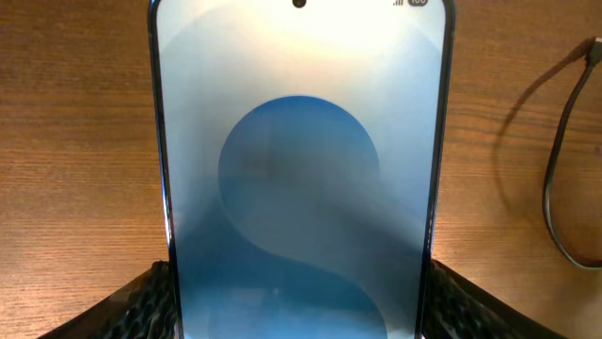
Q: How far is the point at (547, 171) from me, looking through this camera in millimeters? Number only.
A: 263
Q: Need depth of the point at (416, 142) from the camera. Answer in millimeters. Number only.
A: 81
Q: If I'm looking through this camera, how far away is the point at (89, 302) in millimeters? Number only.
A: 199
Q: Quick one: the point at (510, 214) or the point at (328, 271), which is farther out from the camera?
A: point at (510, 214)
